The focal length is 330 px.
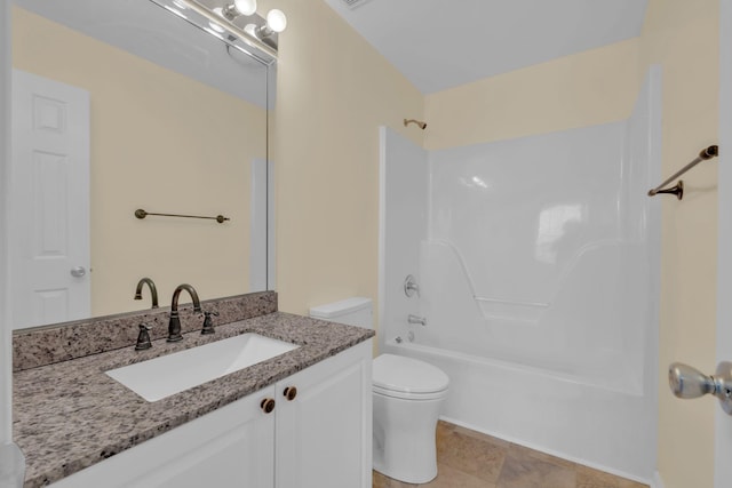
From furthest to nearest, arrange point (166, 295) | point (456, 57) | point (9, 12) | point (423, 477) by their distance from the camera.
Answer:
point (456, 57) > point (423, 477) > point (166, 295) > point (9, 12)

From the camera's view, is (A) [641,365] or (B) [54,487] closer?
(B) [54,487]

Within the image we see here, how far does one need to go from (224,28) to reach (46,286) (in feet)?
3.71

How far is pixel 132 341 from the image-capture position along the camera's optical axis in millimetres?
1050

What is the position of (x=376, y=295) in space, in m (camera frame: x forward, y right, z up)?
(2.27, 0.08, -0.36)

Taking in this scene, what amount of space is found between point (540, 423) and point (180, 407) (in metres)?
1.95

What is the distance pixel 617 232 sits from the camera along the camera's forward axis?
2.18 meters

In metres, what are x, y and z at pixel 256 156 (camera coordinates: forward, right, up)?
(1.47, -0.49, 0.39)

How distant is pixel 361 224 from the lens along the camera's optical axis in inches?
83.7

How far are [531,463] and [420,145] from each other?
234 centimetres

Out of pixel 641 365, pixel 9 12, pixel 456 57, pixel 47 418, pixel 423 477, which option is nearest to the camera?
pixel 9 12

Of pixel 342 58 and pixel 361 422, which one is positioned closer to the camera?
pixel 361 422

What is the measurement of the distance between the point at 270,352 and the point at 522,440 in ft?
5.41

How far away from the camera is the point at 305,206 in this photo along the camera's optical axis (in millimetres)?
1693

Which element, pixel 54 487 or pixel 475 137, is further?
pixel 475 137

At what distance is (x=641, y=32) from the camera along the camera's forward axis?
2004mm

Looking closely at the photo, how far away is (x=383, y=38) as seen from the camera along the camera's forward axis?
2119 millimetres

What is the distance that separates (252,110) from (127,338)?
102 cm

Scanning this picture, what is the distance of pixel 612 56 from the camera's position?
216 cm

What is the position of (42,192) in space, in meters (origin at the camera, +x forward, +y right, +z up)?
(0.88, -0.87, 0.14)

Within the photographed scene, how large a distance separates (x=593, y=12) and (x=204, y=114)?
218cm

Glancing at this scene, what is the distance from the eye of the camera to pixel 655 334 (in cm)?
151

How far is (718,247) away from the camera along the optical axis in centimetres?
53
